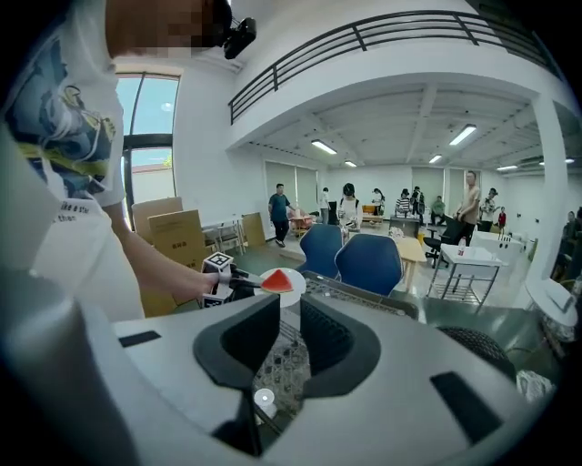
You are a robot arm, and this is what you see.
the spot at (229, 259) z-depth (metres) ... 0.386
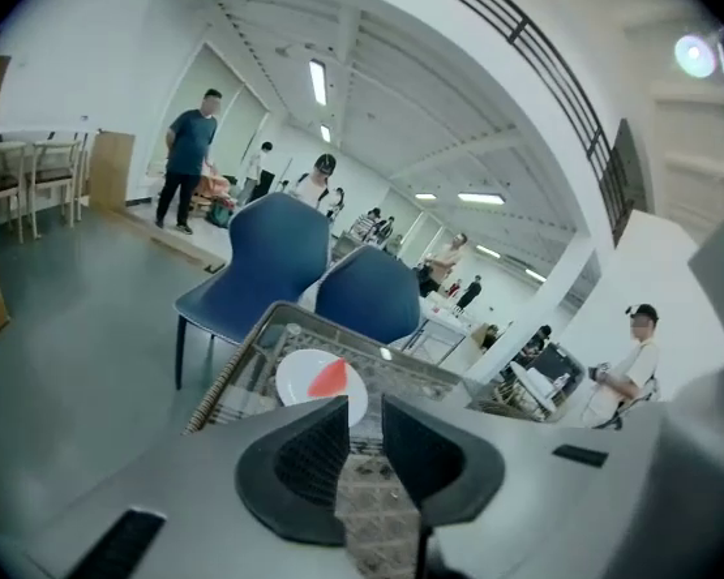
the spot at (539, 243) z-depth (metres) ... 3.130
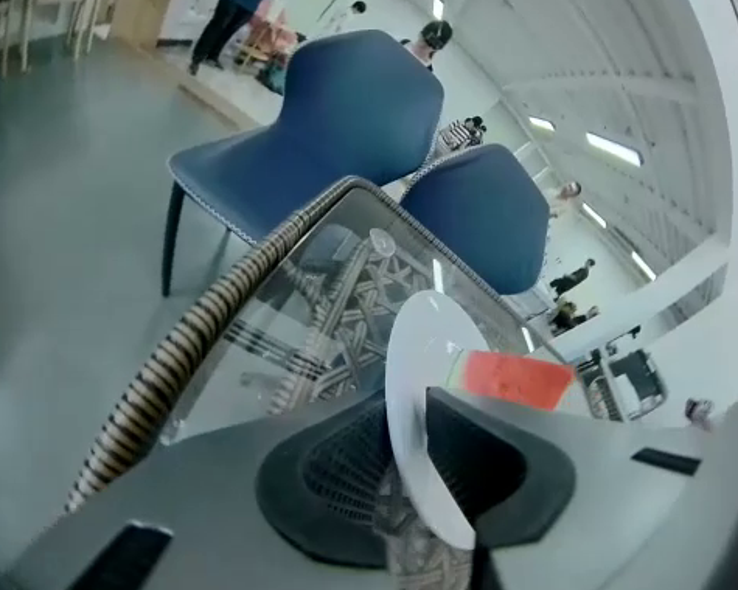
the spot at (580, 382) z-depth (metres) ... 0.357
